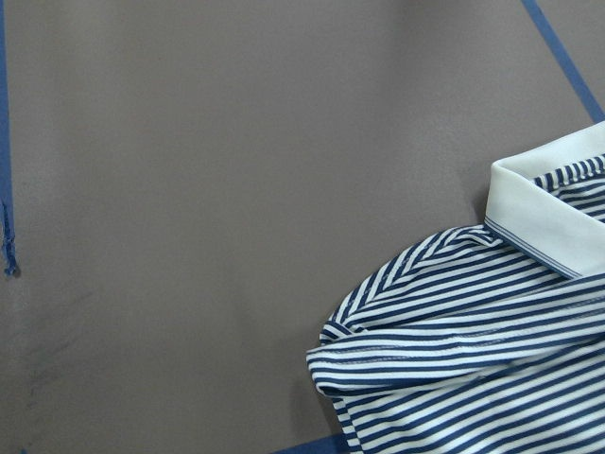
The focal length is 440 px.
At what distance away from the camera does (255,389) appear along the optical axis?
25.0cm

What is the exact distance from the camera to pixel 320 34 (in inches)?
13.03

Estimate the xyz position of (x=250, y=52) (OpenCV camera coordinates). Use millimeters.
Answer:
(-38, -131, 325)

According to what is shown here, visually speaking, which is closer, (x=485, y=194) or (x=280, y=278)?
(x=280, y=278)

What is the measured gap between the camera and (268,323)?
262 millimetres

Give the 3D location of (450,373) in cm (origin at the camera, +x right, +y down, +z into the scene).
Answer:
(8.0, 7.8, 23.9)

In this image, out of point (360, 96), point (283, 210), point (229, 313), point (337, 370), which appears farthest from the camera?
point (360, 96)

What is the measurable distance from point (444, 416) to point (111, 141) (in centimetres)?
26.8

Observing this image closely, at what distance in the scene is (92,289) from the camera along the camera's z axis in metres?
0.266

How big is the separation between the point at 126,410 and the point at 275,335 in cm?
9.2

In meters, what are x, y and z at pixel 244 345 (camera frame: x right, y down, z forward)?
(-0.034, 0.068, 0.258)

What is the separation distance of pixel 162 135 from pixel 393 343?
0.664 feet

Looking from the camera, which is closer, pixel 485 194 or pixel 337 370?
pixel 337 370

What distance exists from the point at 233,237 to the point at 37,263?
4.77 inches

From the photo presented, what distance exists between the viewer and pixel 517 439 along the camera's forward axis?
0.232 meters

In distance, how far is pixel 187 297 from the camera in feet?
0.872

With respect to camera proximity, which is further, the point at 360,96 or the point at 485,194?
the point at 360,96

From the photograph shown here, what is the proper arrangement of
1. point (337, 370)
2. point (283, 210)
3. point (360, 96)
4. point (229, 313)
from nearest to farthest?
point (337, 370) < point (229, 313) < point (283, 210) < point (360, 96)

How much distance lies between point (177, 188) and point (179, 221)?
0.023 m

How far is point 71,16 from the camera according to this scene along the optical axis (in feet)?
1.088

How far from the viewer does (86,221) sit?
0.918ft

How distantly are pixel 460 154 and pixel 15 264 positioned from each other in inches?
11.63

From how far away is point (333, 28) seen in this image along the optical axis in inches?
13.12
